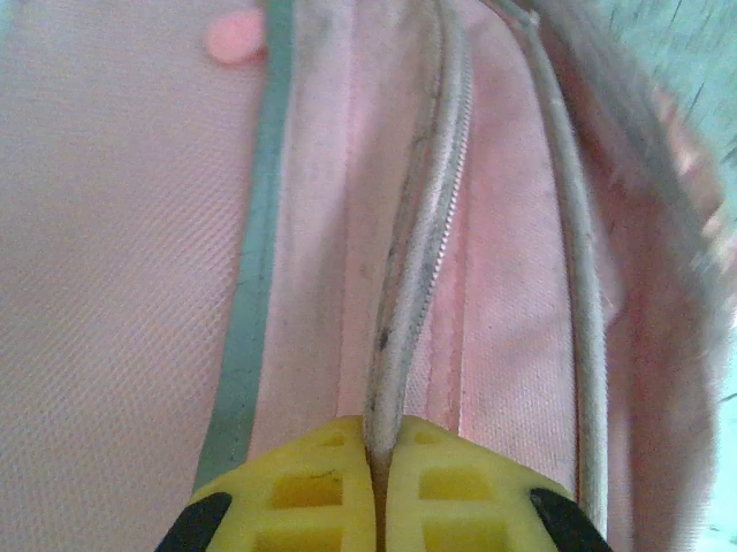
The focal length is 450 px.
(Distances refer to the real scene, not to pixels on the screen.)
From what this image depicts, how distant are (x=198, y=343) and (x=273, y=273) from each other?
0.027m

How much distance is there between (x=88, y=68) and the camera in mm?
143

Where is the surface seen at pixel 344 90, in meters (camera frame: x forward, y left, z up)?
(0.139, 0.009, 0.058)

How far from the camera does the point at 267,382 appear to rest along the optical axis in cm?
11.6

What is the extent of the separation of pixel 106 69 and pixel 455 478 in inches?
6.24

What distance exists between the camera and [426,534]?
0.056 metres

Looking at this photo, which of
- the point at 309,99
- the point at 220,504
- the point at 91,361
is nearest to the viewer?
the point at 220,504

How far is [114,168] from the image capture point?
0.133 meters

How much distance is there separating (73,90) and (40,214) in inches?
1.72

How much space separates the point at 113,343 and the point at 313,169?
0.072 m

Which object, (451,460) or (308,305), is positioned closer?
(451,460)

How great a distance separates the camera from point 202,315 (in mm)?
119

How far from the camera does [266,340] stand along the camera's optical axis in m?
0.119

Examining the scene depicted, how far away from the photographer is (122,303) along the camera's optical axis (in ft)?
0.389

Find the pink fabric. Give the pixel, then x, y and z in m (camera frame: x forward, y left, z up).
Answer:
[114,230], at (0.126, 0.073, 0.013)

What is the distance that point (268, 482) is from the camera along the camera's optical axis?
0.067 meters

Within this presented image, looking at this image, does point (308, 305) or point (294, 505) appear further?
point (308, 305)

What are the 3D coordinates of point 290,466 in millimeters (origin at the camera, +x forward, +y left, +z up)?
(71, 13, -30)
